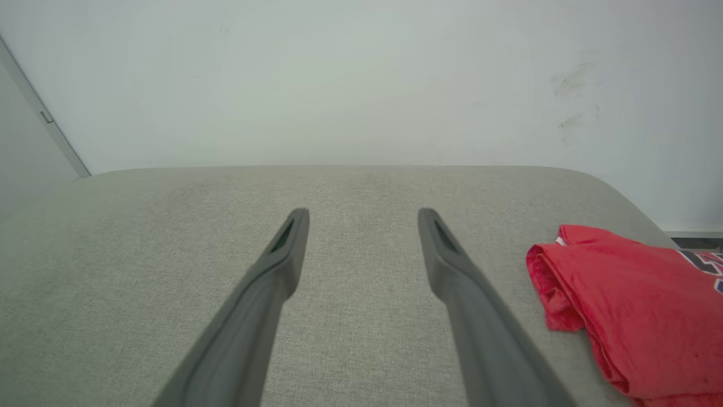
**Question:** Which of the spot at (460, 265) and the spot at (512, 107) is at the greater distance from the camera?
**Answer:** The spot at (512, 107).

**Question:** Does the spot at (63, 385) sit beyond the 100 mm mark from the camera?
**Answer:** Yes.

**Question:** Compute the depth of the spot at (66, 165) in camera coordinates. Answer in millimetres.
**Answer:** Roughly 844 mm.

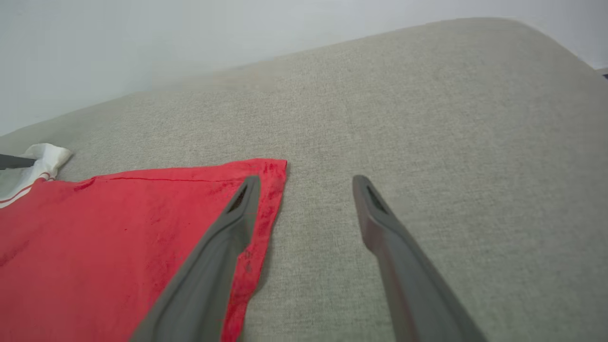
**Question:** Which of the spot at (175, 73) and the spot at (504, 21) is at the greater distance from the camera?
**Answer:** The spot at (175, 73).

**Question:** Does the spot at (542, 73) sit beyond the 90 mm mark from the camera?
**Answer:** Yes.

**Question:** Compute the depth of the spot at (522, 296) in camera coordinates. Answer in millimetres.
**Answer:** Roughly 121 mm.

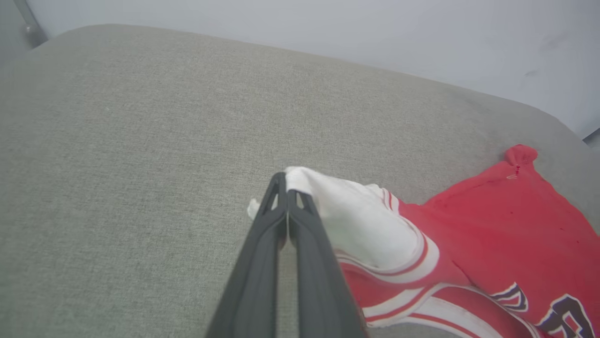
**Question:** Which of the spot at (362, 154) and the spot at (419, 96) is at the greater distance from the camera?
**Answer:** The spot at (419, 96).

**Question:** Does the spot at (472, 168) sit beyond the 140 mm mark from the camera?
**Answer:** Yes.

**Question:** Compute the depth of the spot at (150, 74) in camera coordinates. Answer in millimetres.
**Answer:** Roughly 304 mm.

